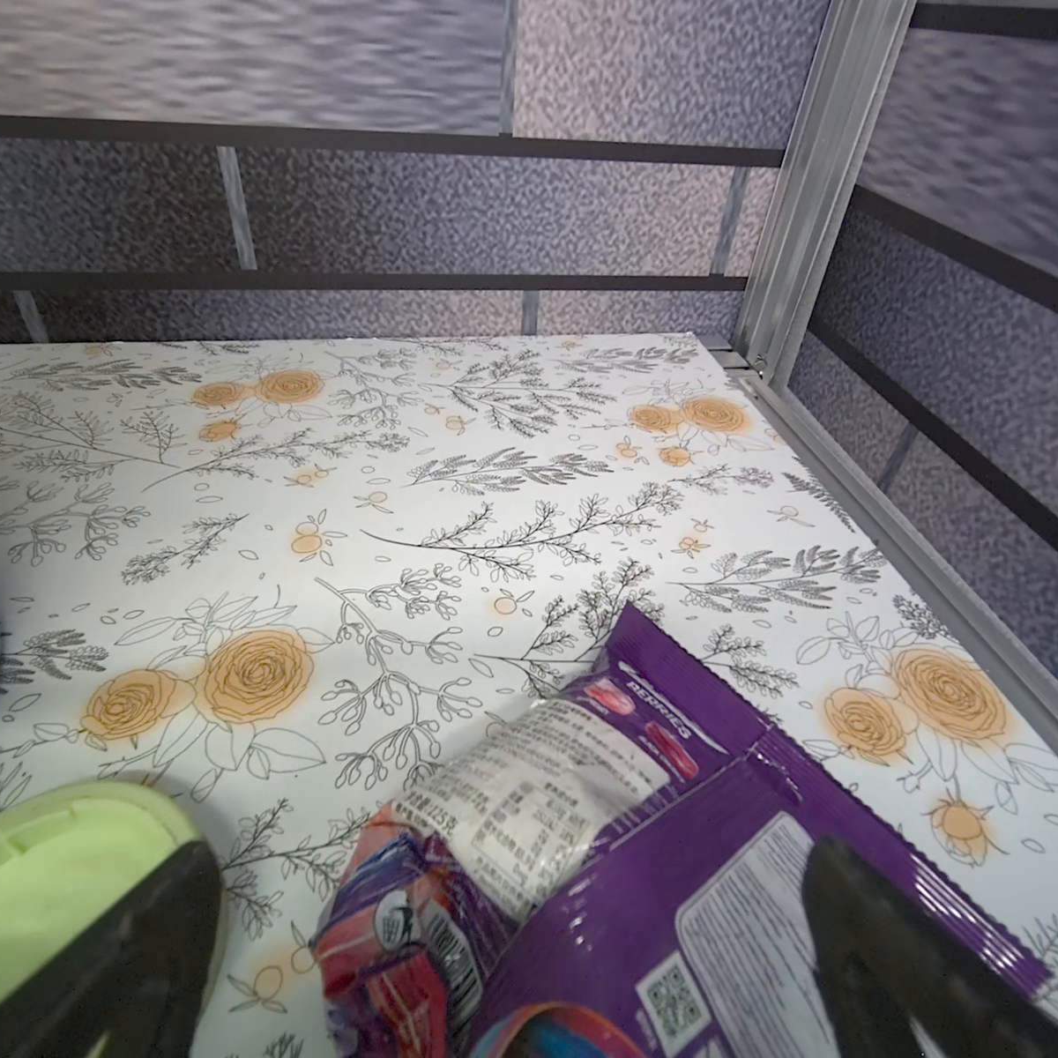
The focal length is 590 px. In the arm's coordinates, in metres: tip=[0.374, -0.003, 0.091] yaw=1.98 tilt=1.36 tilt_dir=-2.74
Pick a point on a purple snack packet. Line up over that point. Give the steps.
Purple snack packet: at (748, 869)
Spot straight below the gripper: (498, 968)
Error right in the picture: about 0.059 m
Error up in the picture: about 0.021 m
Picture right, in the arm's axes = (cos(yaw), sin(yaw)) = (cos(1.98), sin(1.98)) = (-0.398, 0.917)
Picture up, in the arm's axes = (-sin(yaw), cos(yaw)) = (-0.917, -0.398)
Move = error right * picture right + error up * picture up = 0.059 * (-0.398, 0.917) + 0.021 * (-0.917, -0.398) = (-0.043, 0.046) m
Target = tip + move = (0.374, -0.003) + (-0.043, 0.046) = (0.331, 0.043) m
Length of the move = sqrt((-0.043)^2 + 0.046^2) = 0.063 m
Lined up already (within 0.02 m)? 0.063 >= 0.02, so no
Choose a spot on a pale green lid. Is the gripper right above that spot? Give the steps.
Pale green lid: at (15, 897)
Spot straight below the gripper: (498, 968)
Error right in the picture: about -0.124 m
Error up in the picture: about 0.020 m
Picture right, in the arm's axes = (cos(yaw), sin(yaw)) = (cos(1.98), sin(1.98)) = (-0.398, 0.917)
Picture up, in the arm's axes = (-sin(yaw), cos(yaw)) = (-0.917, -0.398)
Move = error right * picture right + error up * picture up = -0.124 * (-0.398, 0.917) + 0.020 * (-0.917, -0.398) = (0.031, -0.122) m
Target = tip + move = (0.374, -0.003) + (0.031, -0.122) = (0.405, -0.125) m
Length of the move = sqrt(0.031^2 + (-0.122)^2) = 0.126 m
Lined up (within 0.02 m)? 0.126 >= 0.02, so no
